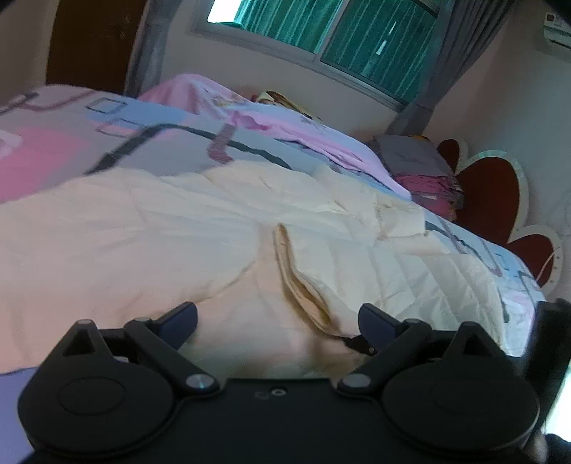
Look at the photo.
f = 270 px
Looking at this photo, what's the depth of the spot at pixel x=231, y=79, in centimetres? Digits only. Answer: 141.9
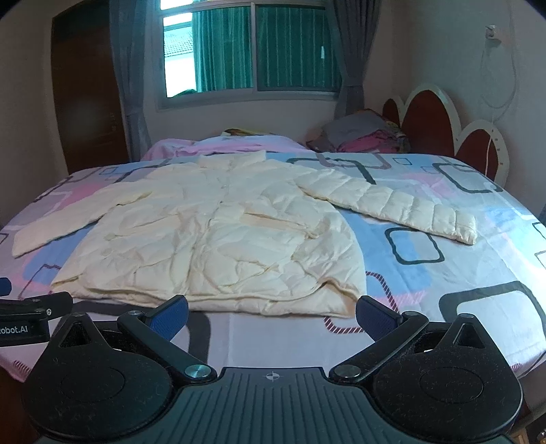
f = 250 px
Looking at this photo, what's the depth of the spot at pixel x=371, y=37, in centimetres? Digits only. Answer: 152.6
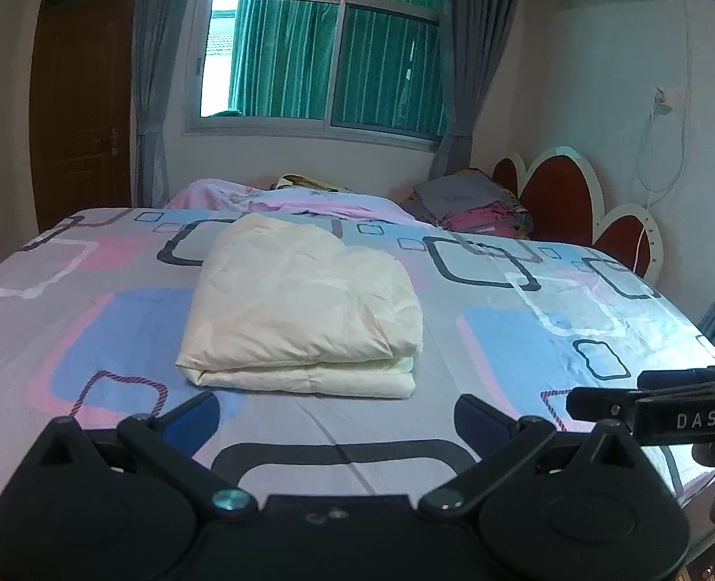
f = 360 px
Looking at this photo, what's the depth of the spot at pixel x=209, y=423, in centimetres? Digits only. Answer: 12.0
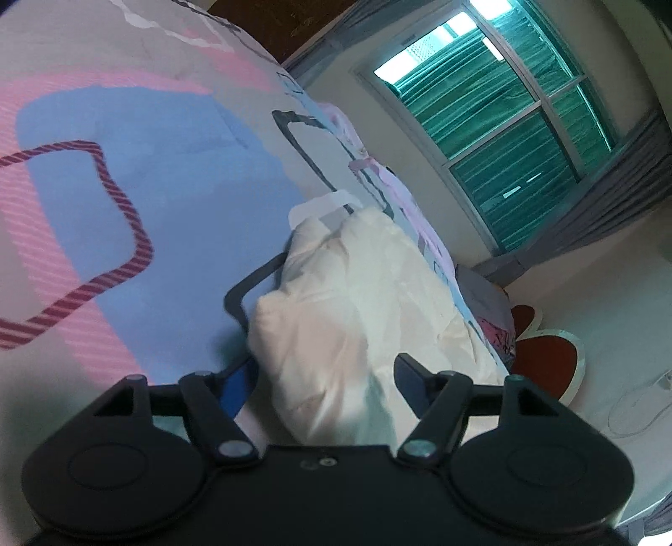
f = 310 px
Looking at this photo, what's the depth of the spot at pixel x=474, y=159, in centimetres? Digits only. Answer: 176.1
